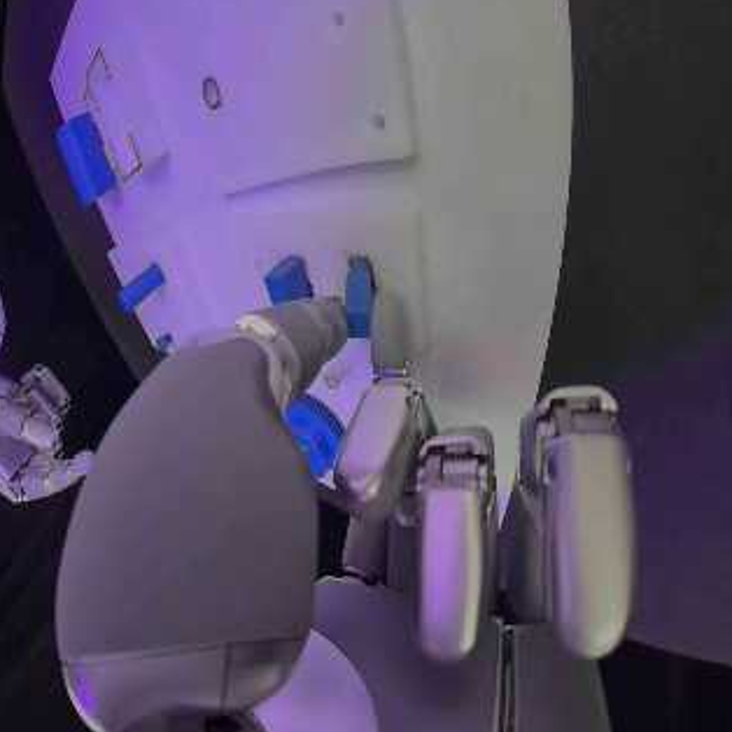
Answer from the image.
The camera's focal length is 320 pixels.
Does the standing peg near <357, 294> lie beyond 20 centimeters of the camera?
No
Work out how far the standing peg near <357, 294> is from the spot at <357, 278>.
0.5 centimeters
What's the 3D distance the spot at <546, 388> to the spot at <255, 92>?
15.6 centimeters
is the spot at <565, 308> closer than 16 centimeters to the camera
Yes
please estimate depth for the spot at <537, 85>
7.4 centimeters
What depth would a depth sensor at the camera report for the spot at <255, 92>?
10.7 centimeters
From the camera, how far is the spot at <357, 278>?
12.1 centimeters
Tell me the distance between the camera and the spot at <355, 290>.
12.0 centimeters
